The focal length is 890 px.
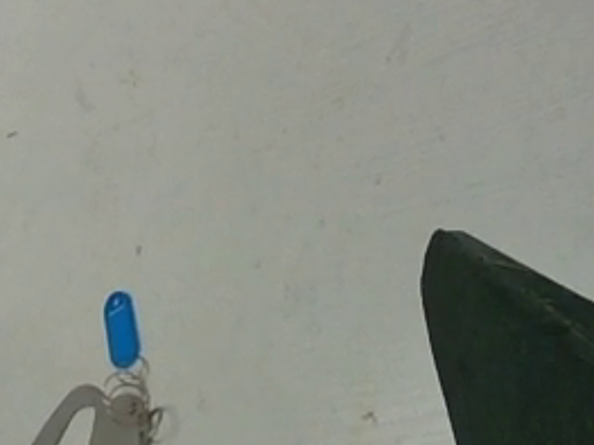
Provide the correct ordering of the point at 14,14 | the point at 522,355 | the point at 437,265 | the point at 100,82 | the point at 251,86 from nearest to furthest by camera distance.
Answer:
the point at 522,355 → the point at 437,265 → the point at 251,86 → the point at 100,82 → the point at 14,14

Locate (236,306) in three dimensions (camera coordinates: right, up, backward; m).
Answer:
(-0.034, -0.045, -0.490)

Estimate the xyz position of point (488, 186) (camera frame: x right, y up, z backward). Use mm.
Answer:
(88, 18, -426)

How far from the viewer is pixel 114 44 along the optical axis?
2.030ft

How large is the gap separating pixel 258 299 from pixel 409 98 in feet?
0.434

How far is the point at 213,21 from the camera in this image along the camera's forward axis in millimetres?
567

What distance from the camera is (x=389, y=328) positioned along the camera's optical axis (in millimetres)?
434

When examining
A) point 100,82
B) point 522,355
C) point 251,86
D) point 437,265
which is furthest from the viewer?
point 100,82

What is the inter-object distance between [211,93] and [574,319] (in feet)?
1.502

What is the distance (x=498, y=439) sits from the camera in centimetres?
12.2

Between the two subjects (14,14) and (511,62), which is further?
(14,14)

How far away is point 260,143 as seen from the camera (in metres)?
0.514

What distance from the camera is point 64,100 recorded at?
632 millimetres

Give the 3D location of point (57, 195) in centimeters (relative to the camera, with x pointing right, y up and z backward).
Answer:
(-16.6, 1.9, -60.5)

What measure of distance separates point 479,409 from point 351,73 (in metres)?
0.378

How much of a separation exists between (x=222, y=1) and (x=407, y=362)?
270mm

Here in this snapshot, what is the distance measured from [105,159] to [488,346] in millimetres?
493

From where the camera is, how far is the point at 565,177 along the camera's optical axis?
0.407m

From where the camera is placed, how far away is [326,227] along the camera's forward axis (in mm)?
471

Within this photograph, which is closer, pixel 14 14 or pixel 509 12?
pixel 509 12

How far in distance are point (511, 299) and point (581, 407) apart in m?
0.021

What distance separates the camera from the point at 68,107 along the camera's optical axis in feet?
2.056

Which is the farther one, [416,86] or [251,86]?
[251,86]
